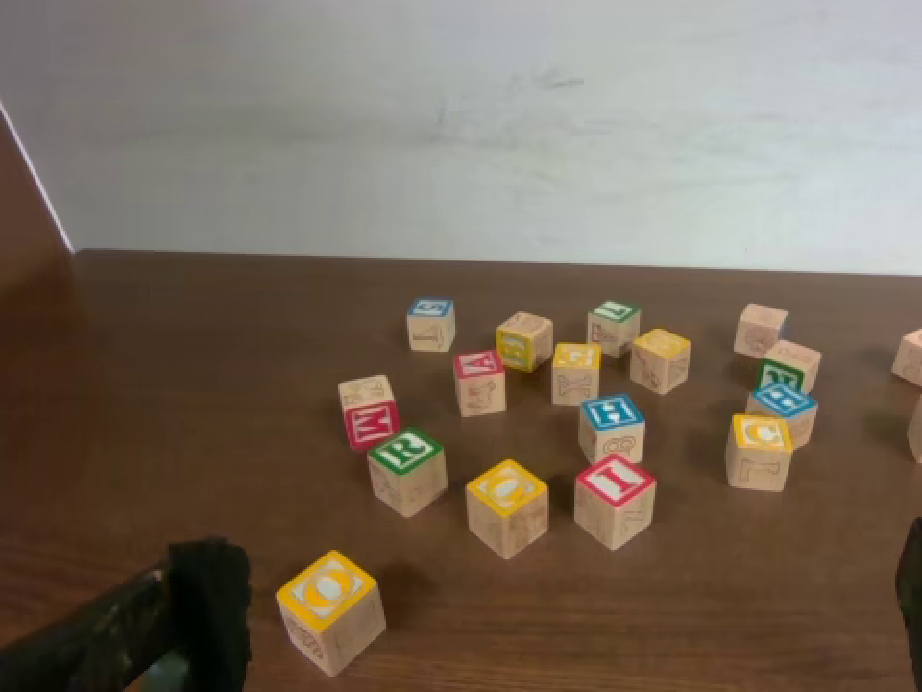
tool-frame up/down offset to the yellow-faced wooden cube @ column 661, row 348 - Down by 5 inches.
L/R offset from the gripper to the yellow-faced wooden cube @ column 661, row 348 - Right by 3 inches.
